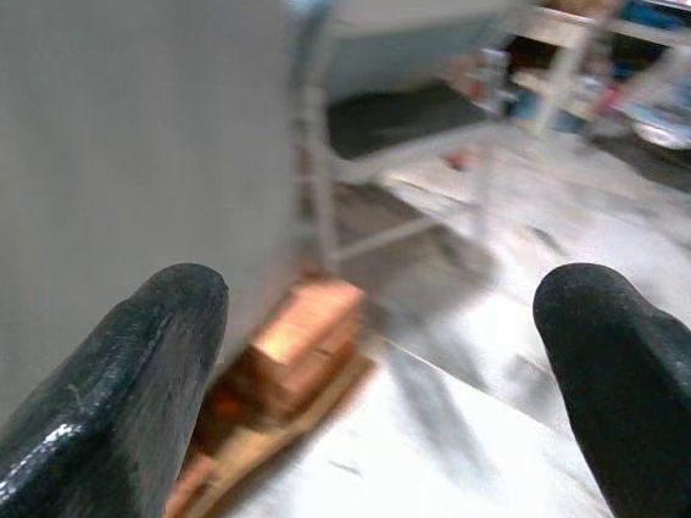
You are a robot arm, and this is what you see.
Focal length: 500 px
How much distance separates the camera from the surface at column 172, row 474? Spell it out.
Eight centimetres.
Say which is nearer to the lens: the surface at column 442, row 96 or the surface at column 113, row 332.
The surface at column 113, row 332.
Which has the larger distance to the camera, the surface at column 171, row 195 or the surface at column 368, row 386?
The surface at column 368, row 386.
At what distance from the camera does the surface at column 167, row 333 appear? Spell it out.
Seven centimetres.
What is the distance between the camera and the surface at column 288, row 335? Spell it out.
Seventy-six centimetres.
